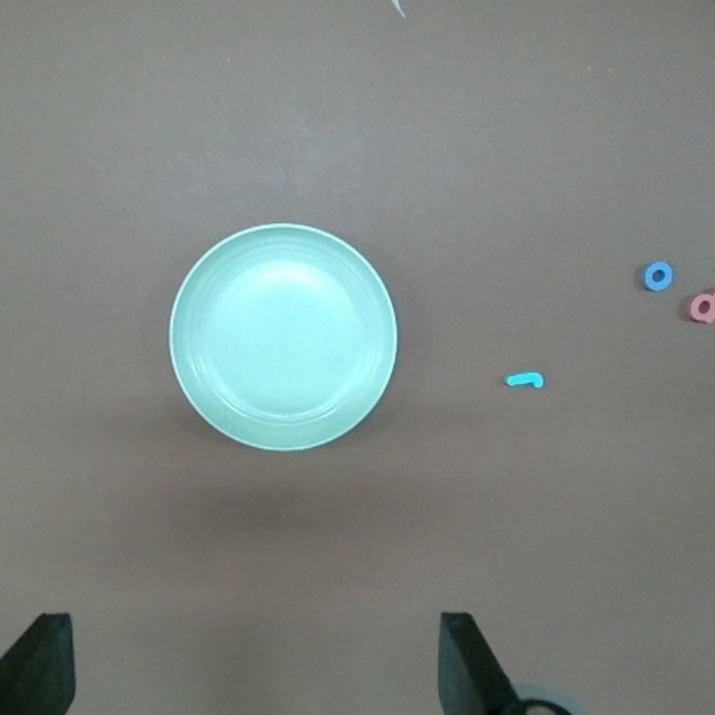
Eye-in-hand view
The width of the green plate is 19.5 cm.
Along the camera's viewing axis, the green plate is 55.6 cm out.
